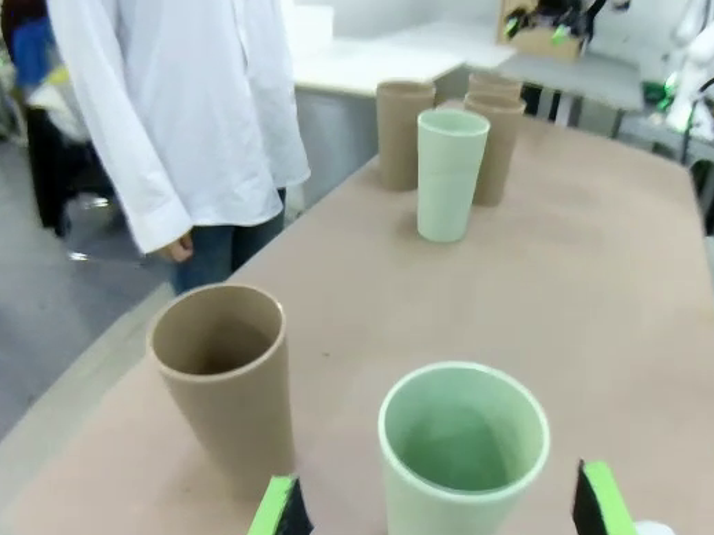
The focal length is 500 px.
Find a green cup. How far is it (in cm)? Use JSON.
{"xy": [453, 135], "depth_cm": 54.2}
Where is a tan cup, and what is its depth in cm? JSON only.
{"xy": [502, 110], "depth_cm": 62.5}
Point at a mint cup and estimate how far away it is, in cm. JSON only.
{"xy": [462, 428], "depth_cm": 30.8}
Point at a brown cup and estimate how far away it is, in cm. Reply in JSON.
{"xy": [218, 341], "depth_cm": 34.4}
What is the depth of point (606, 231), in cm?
70.7
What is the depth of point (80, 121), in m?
1.910
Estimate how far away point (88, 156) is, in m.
2.001
